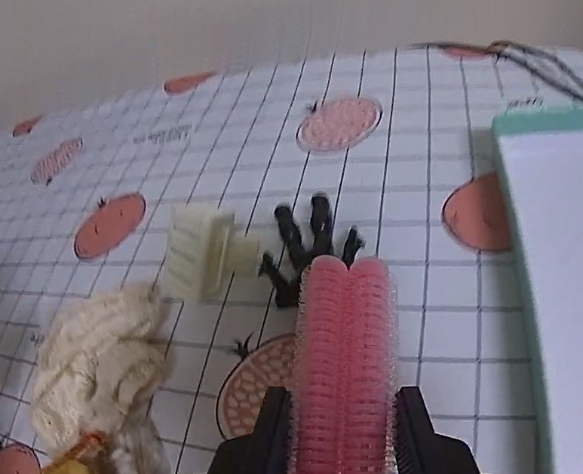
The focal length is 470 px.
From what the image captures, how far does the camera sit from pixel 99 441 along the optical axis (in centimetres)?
18.9

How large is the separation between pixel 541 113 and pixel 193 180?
0.257 metres

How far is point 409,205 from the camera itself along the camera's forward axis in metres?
0.279

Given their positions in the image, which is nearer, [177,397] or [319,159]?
[177,397]

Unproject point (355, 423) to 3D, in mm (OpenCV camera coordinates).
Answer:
(16, 48, 113)

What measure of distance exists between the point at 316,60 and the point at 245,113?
0.092 meters

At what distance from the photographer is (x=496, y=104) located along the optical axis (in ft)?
1.049

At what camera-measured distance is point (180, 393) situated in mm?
242

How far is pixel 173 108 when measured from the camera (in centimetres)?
45.0

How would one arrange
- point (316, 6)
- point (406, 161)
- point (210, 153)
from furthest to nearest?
point (316, 6) → point (210, 153) → point (406, 161)

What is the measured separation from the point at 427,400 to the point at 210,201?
0.210 metres

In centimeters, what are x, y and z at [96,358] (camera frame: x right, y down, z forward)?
(-10.1, 6.0, 21.8)

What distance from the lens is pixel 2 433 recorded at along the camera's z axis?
0.853 feet

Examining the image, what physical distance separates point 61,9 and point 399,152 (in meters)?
0.502

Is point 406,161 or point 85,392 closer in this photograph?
point 85,392

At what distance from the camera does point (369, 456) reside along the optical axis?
0.109 meters

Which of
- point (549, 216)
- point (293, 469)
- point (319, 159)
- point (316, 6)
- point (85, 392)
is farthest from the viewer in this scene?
point (316, 6)

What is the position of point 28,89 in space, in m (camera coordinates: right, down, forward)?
(-0.427, -0.244, 0.638)

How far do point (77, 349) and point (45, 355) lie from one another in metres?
0.025

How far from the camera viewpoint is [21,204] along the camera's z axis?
0.440 meters

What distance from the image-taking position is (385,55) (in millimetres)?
399

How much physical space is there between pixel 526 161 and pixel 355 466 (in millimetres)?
236

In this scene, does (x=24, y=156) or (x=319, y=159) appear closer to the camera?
(x=319, y=159)
